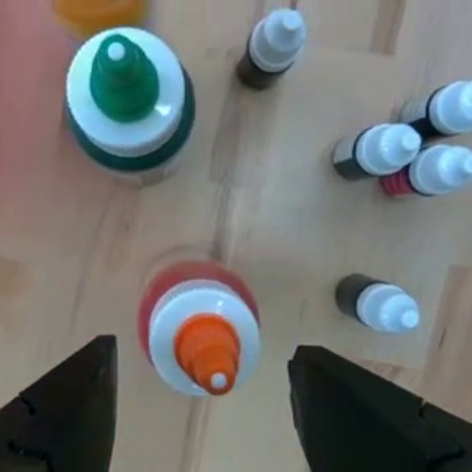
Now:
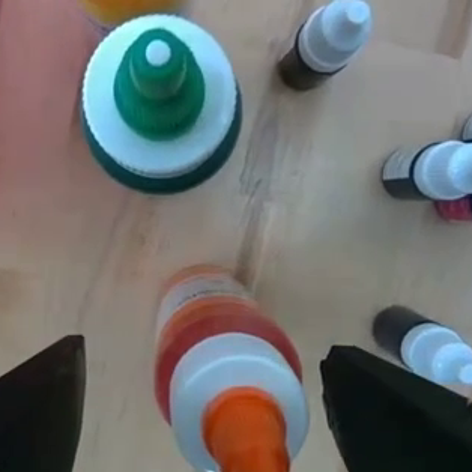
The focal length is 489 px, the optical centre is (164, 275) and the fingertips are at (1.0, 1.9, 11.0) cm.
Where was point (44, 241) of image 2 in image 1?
[41, 233]
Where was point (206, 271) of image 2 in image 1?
[186, 251]
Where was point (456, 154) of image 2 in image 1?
[385, 134]
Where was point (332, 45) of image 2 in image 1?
[276, 48]
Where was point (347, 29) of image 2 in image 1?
[285, 34]
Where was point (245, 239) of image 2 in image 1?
[218, 222]
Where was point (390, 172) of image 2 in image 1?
[338, 155]
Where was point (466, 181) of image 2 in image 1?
[396, 156]
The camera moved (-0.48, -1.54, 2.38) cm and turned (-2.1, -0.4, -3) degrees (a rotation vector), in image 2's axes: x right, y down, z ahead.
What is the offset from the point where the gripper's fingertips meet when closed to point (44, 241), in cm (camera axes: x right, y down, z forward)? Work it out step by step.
Match in image 1: (41, 233)
Lens distortion: small
With the camera's turn undone = (41, 233) rotated by (2.1, 0.4, 3) degrees = (47, 209)
Shift in y = 209 - 241 = -32 px
Pixels from centre = 209 - 275 = -66 px
Depth = (focal length × move down - pixels from centre × move ahead) / shift = (489 × (-1.54) - (-66) × 2.38) / (-32) = (-753.06 - (-157.08)) / (-32) = -595.98 / (-32) = 18.6 cm
Right of the camera = (x - centre x) × depth / focal length = (44 - 164) × 18.6 / 489 = -4.6 cm
Down from the camera = (y - centre y) × depth / focal length = (241 - 275) × 18.6 / 489 = -1.3 cm
Offset = (right, down, depth) - fingertips = (-4.6, -1.3, 18.6) - (1.0, 1.9, 11.0) = (-5.6, -3.2, 7.6) cm
If I closed now, would that point be between the fingertips? no
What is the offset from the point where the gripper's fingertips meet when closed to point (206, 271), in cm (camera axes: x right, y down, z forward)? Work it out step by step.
Match in image 1: (186, 251)
Lens distortion: small
With the camera's turn undone = (186, 251) rotated by (2.1, 0.4, 3) degrees = (191, 234)
Shift in y = 234 - 271 = -37 px
Pixels from centre = 234 - 275 = -41 px
Depth = (focal length × move down - pixels from centre × move ahead) / shift = (489 × (-1.54) - (-41) × 2.38) / (-37) = (-753.06 - (-97.58)) / (-37) = -655.48 / (-37) = 17.7 cm
Right of the camera = (x - centre x) × depth / focal length = (206 - 164) × 17.7 / 489 = 1.5 cm
Down from the camera = (y - centre y) × depth / focal length = (271 - 275) × 17.7 / 489 = -0.1 cm
Offset = (right, down, depth) - fingertips = (1.5, -0.1, 17.7) - (1.0, 1.9, 11.0) = (0.5, -2.0, 6.7) cm
If I closed now, would that point be between the fingertips? no
